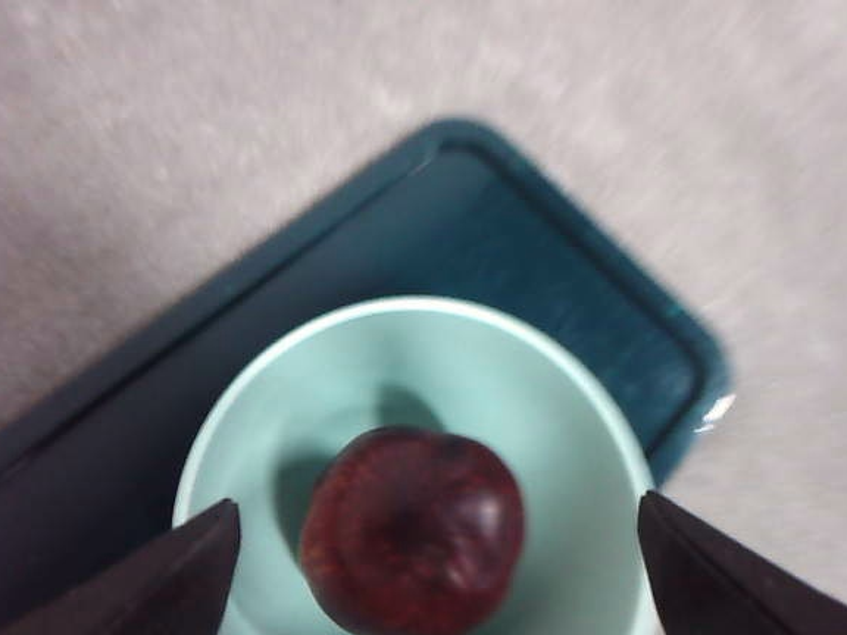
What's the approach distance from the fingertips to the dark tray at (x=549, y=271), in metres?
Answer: 0.163 metres.
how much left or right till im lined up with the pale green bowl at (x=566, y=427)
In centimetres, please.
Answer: 3.8 centimetres right.
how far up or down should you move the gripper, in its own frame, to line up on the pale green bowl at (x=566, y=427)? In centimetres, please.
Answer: 2.3 centimetres down.
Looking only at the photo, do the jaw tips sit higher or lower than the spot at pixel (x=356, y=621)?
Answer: Higher.
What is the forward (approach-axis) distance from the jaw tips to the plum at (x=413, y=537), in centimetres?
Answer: 4.2 centimetres.
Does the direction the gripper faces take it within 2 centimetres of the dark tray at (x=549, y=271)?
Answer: Nope.
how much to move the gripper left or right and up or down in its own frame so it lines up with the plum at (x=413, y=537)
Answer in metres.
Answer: 0.008 metres left; 0.035 metres down.
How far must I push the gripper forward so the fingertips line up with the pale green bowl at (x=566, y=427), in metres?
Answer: 0.082 metres.
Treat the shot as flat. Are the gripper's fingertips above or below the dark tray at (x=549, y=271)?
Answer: Below.
